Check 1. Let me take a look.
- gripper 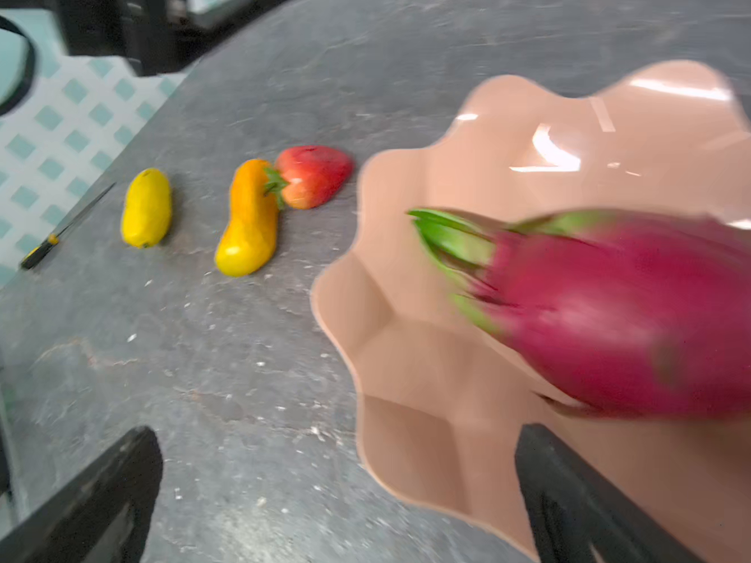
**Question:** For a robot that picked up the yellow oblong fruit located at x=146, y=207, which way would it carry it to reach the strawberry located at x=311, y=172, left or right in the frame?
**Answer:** right

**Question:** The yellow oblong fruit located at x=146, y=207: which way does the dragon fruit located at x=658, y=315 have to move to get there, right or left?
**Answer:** left

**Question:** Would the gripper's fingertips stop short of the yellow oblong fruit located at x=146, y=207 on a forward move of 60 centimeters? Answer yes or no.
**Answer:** No.

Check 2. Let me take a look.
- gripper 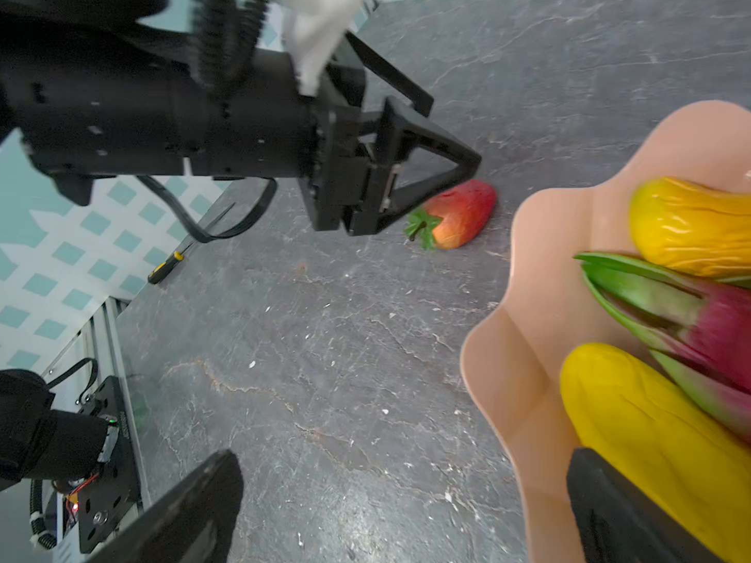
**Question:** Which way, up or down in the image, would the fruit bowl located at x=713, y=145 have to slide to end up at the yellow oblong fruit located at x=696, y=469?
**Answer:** down

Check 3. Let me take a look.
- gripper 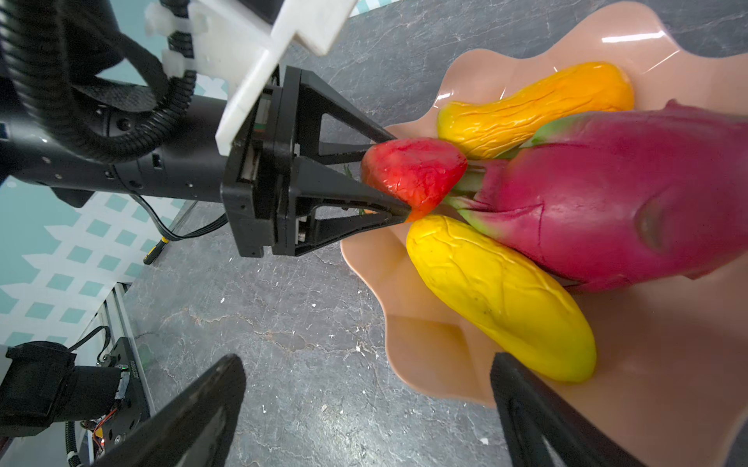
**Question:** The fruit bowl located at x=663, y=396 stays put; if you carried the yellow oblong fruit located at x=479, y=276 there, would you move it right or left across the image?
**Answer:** right

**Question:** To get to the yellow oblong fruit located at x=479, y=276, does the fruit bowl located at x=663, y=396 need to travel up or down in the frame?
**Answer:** up

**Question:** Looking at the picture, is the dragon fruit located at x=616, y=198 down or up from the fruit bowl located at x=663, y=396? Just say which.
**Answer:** up

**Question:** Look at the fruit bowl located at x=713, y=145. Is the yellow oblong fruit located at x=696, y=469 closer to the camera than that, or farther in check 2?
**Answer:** closer

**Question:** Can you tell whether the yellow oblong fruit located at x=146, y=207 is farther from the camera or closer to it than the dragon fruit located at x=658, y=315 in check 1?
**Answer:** farther

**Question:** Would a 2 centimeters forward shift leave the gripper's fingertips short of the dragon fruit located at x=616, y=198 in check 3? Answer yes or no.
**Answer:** Yes.

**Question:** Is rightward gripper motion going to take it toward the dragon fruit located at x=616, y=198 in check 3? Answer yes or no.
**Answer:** Yes.

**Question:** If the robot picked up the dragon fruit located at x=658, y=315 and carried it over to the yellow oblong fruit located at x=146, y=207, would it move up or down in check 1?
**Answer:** up

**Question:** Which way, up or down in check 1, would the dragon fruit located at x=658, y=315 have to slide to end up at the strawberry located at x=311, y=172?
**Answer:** up

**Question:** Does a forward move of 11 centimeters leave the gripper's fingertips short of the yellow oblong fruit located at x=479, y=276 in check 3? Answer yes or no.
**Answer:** No.

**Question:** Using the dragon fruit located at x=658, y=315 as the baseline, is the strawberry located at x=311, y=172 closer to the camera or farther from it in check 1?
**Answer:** farther

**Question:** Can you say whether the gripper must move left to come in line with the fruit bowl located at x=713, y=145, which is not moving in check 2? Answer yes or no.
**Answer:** No.

